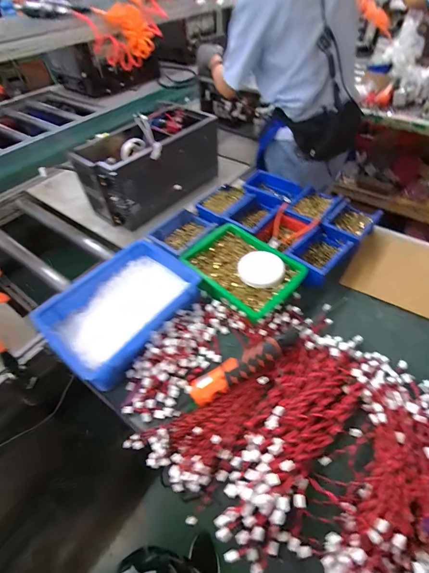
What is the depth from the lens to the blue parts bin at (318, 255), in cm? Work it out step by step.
Opposite edges: (348, 235), (302, 284)
Real size parallel to the image plane ≈ 16.4 cm
Apparent size = sqrt((348 - 302)^2 + (284 - 235)^2) = 67 px
Focal length ≈ 280 px
Depth = focal length * real size / apparent size = 280 * 16.4 / 67 = 68.5 cm
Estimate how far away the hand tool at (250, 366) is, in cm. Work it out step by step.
Opposite edges: (191, 399), (298, 329)
Real size parallel to the image plane ≈ 23.8 cm
Apparent size = sqrt((298 - 191)^2 + (399 - 329)^2) = 128 px
Depth = focal length * real size / apparent size = 280 * 23.8 / 128 = 52.1 cm
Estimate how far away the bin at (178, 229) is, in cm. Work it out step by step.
Opposite edges: (147, 238), (217, 224)
Real size parallel to the image plane ≈ 18.5 cm
Apparent size = sqrt((217 - 147)^2 + (238 - 224)^2) = 71 px
Depth = focal length * real size / apparent size = 280 * 18.5 / 71 = 73.0 cm
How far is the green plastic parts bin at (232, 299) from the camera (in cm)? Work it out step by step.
Opposite edges: (198, 241), (286, 300)
Real size parallel to the image plane ≈ 24.6 cm
Apparent size = sqrt((286 - 198)^2 + (300 - 241)^2) = 106 px
Depth = focal length * real size / apparent size = 280 * 24.6 / 106 = 65.0 cm
